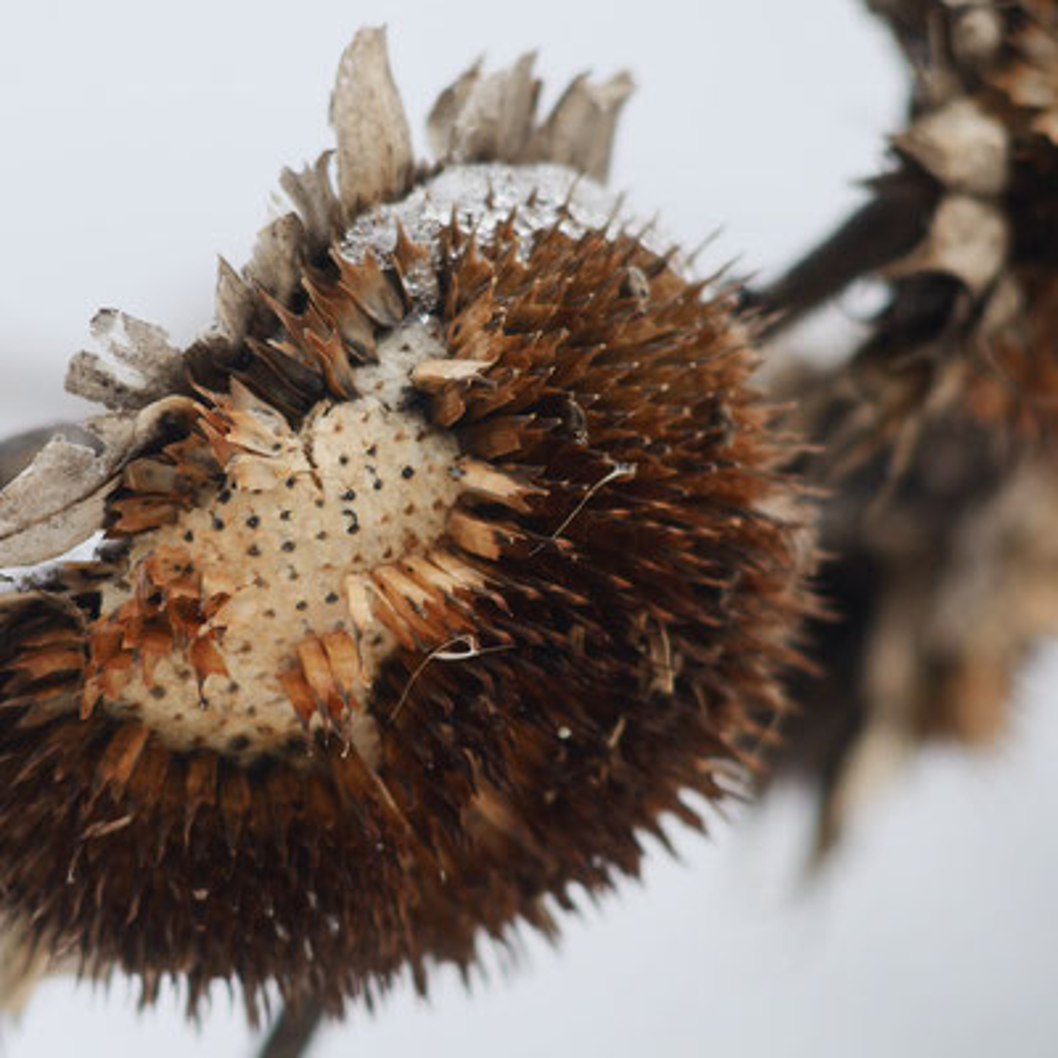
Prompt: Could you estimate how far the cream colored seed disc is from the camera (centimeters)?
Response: 17.9 cm

